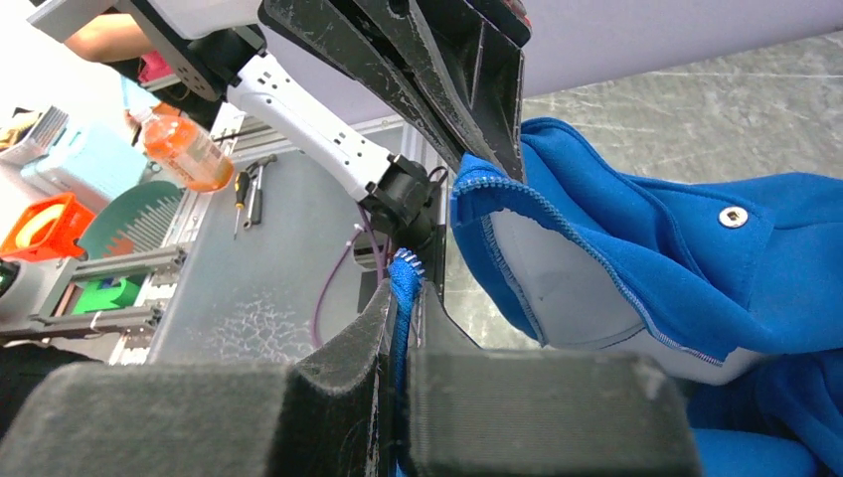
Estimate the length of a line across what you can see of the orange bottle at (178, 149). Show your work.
Physical size ≈ 10.0 cm
Edges: (164, 167), (198, 126)
Apparent size = √((198 − 164)² + (167 − 126)²) = 53 px
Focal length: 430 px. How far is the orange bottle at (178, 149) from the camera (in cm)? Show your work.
Distance from the camera = focal length × physical size / apparent size = 430 × 10.0 / 53 = 81.1 cm
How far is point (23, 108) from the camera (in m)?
2.118
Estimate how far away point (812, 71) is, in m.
0.600
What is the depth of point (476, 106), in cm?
16.8
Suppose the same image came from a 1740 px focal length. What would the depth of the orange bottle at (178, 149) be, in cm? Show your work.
Distance from the camera = focal length × physical size / apparent size = 1740 × 10.0 / 53 = 328.3 cm
